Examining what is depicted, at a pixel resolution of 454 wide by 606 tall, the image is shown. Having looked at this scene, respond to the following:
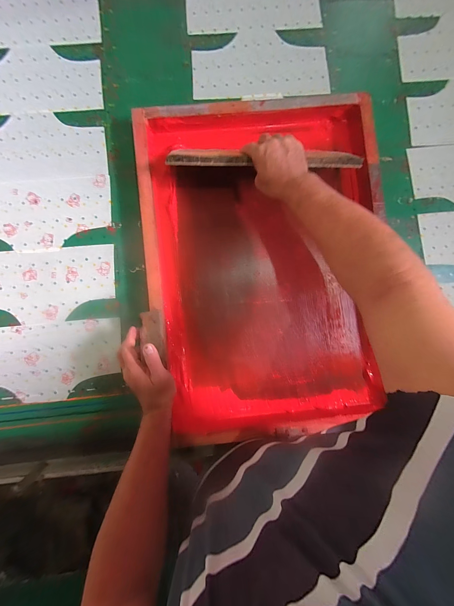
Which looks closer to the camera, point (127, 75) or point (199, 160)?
point (199, 160)

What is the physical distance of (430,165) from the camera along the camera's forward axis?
20.94 inches

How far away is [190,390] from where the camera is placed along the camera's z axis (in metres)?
0.49

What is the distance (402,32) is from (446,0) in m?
0.14

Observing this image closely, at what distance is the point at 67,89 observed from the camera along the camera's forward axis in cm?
53.5

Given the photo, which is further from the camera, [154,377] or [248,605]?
[154,377]

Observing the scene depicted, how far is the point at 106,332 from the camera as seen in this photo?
1.630ft

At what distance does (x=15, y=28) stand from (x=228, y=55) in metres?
0.52

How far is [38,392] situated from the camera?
0.49 meters

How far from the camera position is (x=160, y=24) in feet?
1.79

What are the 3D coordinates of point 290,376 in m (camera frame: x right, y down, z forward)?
(0.142, 0.164, 0.499)

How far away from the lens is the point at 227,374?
500 millimetres

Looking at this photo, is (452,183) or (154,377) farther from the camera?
(452,183)

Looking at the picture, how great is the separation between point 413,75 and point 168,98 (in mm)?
602

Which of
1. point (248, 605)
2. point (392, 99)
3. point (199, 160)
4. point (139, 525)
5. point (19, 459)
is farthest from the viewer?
point (392, 99)

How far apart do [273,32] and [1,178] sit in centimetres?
74.2

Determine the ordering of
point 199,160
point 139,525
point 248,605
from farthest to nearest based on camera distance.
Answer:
point 199,160
point 139,525
point 248,605

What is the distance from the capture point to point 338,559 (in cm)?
17.2

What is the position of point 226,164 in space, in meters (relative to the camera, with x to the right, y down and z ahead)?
(-0.001, -0.274, 0.442)

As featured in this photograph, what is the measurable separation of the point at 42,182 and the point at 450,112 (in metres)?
0.99

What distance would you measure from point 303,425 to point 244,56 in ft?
2.83

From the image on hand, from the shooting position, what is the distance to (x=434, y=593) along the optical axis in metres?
0.14

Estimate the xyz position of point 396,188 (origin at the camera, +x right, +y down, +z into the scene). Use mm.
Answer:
(404, -274, 533)
